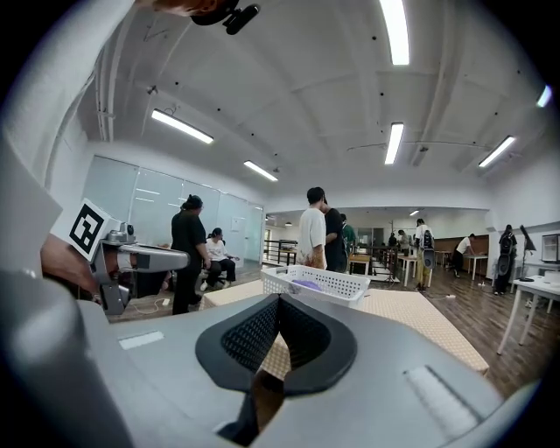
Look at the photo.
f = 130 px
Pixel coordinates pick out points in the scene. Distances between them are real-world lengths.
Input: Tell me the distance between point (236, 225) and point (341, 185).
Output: 359 cm
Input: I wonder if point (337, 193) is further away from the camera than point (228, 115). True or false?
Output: true
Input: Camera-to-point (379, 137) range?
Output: 237 cm
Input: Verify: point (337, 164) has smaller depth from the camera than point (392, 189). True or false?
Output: false
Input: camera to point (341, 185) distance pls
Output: 384 cm
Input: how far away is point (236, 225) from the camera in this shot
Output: 416 cm
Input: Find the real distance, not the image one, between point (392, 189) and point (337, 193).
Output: 163 cm
